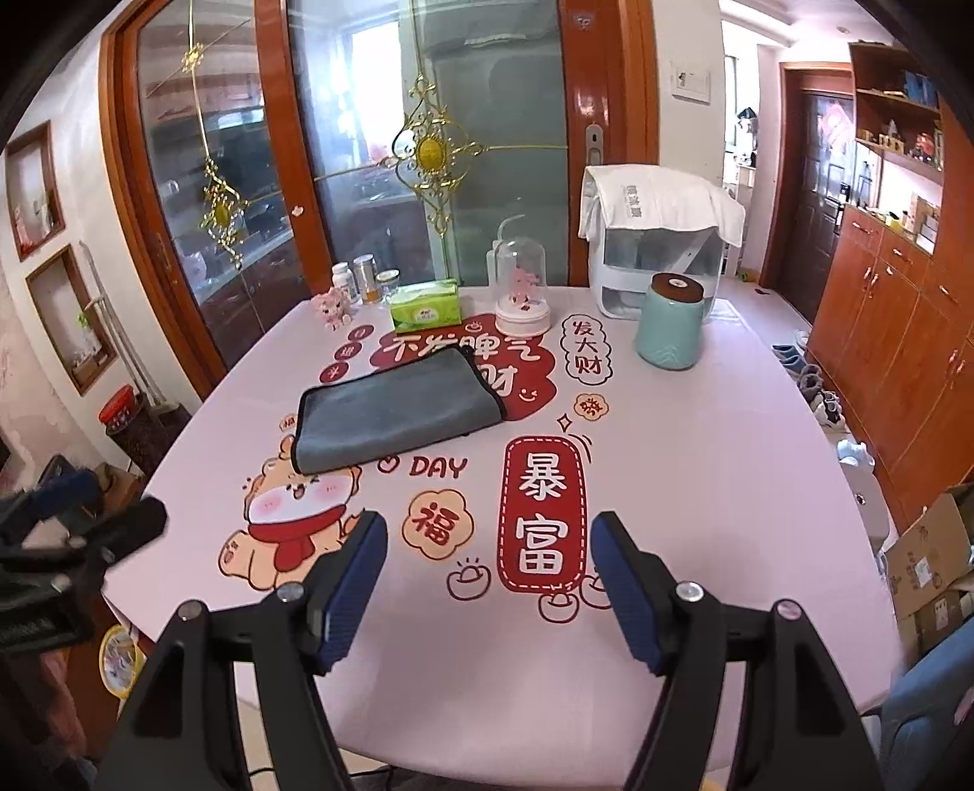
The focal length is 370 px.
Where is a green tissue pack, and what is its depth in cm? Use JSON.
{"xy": [424, 306], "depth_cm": 67.5}
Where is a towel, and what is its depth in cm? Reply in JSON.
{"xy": [620, 196], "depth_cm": 51.1}
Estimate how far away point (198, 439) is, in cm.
53.9
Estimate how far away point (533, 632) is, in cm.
30.6
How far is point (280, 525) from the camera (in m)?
0.41
